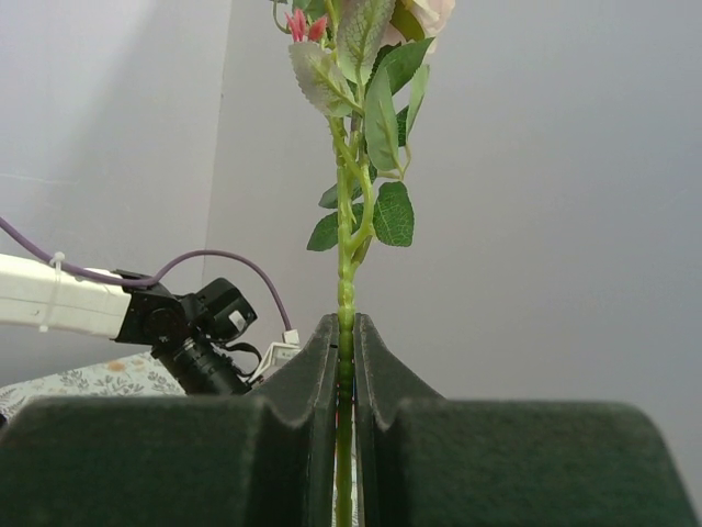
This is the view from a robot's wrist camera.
Measured from the camera, the spot at (614,331) is forty-seven centimetres away.
As the crow flies, the spot at (133,64) to the spot at (614,331) is eighty-two centimetres.
The range from the camera to the spot at (54,313) is thirty-nine centimetres.
The distance from the camera to the spot at (585,56) is forty-seven centimetres.
The camera is separated from the spot at (133,64) by seventy-two centimetres.
Of the spot at (18,369) and the spot at (578,255), the one in front from the camera's view is the spot at (578,255).
The image puts the spot at (147,368) at a depth of eighty-one centimetres.
